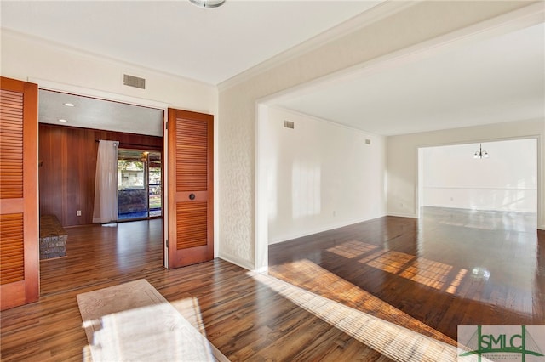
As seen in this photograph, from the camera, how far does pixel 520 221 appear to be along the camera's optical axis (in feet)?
24.6

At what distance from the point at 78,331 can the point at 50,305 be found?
754mm

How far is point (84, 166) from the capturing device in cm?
692

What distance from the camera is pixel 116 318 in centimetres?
229

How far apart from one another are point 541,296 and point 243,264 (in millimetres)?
3359

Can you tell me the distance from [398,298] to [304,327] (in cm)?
118

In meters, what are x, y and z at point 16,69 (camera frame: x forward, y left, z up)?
(2.59, 2.60, 1.14)

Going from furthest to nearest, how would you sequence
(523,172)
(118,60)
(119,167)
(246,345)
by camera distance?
(523,172), (119,167), (118,60), (246,345)

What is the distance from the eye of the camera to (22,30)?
2.52 metres

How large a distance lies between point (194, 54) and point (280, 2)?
4.42 ft

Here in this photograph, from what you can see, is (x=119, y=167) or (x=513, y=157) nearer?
(x=119, y=167)

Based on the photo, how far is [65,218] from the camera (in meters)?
6.64

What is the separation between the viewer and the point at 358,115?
590 cm

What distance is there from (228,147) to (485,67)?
367 cm

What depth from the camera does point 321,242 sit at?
16.5 feet

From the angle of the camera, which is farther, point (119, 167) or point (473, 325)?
point (119, 167)

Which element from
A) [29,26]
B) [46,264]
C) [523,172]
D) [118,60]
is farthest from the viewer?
[523,172]

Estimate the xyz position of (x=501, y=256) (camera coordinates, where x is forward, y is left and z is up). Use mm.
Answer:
(4090, -3681, -1213)

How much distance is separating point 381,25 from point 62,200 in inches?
314

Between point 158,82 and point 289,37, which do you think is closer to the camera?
point 289,37

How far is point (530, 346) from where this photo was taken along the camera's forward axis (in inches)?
75.3

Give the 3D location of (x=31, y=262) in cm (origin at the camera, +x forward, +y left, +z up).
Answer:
(261, 247, -84)

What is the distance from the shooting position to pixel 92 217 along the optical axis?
7039 millimetres
